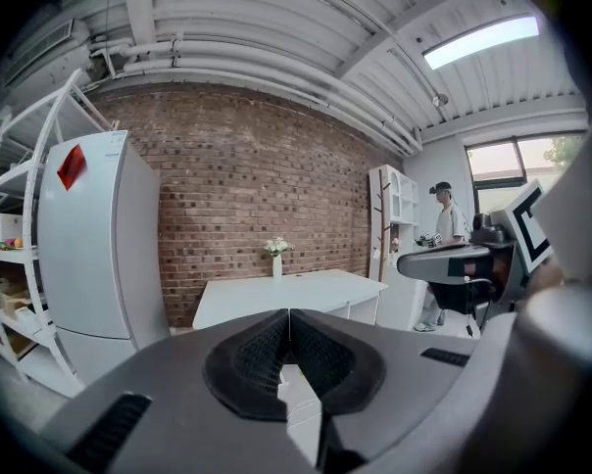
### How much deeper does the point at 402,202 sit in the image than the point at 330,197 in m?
About 0.27 m.

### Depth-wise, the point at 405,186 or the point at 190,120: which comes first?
The point at 190,120.

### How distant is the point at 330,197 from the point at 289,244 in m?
About 0.67 m.

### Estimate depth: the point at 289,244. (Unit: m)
About 1.30 m.

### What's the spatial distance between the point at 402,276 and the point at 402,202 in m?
About 1.06 m.

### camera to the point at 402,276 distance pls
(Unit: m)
About 1.33 m.

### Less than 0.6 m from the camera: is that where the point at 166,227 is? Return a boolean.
False

